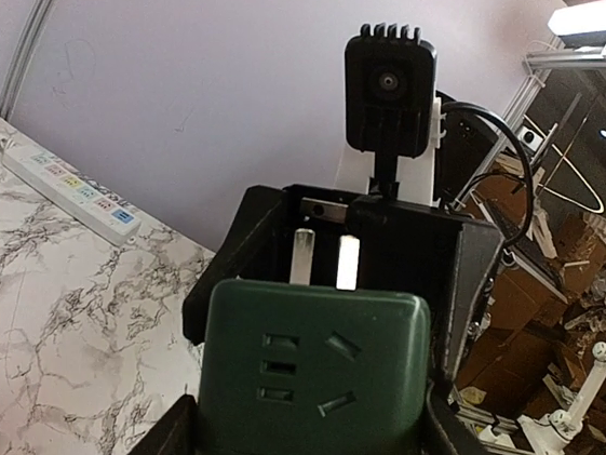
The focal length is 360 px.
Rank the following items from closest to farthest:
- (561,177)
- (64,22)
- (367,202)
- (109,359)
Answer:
1. (367,202)
2. (109,359)
3. (64,22)
4. (561,177)

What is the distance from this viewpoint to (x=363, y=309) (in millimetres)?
83

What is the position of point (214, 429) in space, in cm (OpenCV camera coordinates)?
(-2.1, 4.8, 7.6)

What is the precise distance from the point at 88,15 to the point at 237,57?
36.6 cm

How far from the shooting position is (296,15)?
635mm

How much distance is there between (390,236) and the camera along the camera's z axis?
0.162 m

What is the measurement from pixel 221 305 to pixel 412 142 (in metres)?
0.108

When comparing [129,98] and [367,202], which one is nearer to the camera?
[367,202]

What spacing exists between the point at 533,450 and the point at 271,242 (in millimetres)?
935

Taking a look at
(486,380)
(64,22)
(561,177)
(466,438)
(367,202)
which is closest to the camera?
(466,438)

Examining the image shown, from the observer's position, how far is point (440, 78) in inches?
26.61

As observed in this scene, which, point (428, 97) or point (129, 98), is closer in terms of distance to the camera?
point (428, 97)

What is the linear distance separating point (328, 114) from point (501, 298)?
214.5 centimetres

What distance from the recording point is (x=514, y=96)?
0.686 metres

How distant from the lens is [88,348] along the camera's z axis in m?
0.365

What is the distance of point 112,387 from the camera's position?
34.5cm

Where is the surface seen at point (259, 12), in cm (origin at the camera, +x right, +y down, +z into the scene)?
(-8.5, -42.2, 63.0)

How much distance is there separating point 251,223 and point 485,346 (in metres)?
2.758

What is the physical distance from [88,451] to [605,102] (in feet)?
13.027

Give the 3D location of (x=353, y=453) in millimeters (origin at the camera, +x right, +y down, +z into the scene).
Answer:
(12, 52, 73)

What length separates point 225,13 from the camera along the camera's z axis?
628mm

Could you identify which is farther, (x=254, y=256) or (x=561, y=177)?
(x=561, y=177)

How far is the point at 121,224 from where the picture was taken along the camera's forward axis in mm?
569
